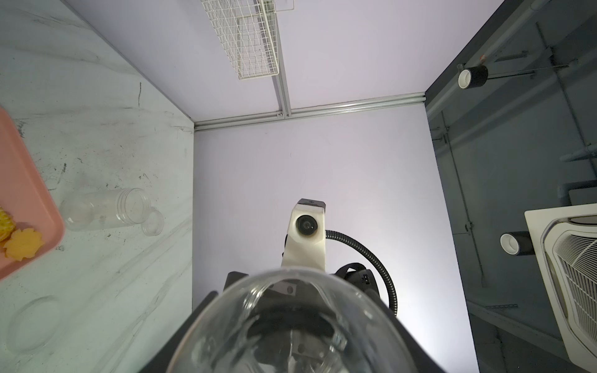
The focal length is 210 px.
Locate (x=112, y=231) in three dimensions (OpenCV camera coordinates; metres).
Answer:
(-0.400, 0.098, 0.461)

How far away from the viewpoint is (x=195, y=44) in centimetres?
54.3

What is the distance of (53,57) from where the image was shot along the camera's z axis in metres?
0.374

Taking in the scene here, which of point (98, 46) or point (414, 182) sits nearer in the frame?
point (98, 46)

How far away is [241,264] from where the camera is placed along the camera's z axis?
0.805m

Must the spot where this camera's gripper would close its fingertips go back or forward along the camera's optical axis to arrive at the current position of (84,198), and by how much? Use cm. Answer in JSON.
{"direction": "forward", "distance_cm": 30.6}

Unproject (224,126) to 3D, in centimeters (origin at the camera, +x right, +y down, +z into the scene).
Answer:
(-29.9, -23.4, 90.3)

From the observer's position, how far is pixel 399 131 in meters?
0.842

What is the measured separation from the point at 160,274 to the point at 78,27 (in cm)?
56.9

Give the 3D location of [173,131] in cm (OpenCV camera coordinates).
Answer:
(-40.9, -16.9, 71.1)

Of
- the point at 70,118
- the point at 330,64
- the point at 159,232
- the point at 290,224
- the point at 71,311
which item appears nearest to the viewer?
the point at 290,224

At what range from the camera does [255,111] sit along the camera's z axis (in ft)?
2.844

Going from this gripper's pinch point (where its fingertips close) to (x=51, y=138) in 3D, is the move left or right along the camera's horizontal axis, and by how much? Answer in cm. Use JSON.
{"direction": "left", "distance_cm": 41.9}

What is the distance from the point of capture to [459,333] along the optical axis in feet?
2.246

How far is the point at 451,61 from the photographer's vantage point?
2.254 feet

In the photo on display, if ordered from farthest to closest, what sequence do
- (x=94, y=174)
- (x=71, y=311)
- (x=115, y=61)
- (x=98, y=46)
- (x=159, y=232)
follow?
(x=159, y=232) → (x=115, y=61) → (x=98, y=46) → (x=94, y=174) → (x=71, y=311)

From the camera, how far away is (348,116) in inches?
34.53

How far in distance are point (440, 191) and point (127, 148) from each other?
0.999 m

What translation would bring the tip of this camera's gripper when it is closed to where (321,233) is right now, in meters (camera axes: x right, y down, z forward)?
(0.028, -0.004, 0.113)

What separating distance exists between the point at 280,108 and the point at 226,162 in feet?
1.017

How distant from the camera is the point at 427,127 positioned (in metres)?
0.830

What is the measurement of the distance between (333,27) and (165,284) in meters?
0.806

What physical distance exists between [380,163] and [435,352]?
62.4 centimetres

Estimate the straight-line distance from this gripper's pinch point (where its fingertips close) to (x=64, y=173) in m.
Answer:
0.506

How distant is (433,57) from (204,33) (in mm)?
682

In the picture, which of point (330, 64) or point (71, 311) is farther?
point (330, 64)

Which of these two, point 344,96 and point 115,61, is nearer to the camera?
point 115,61
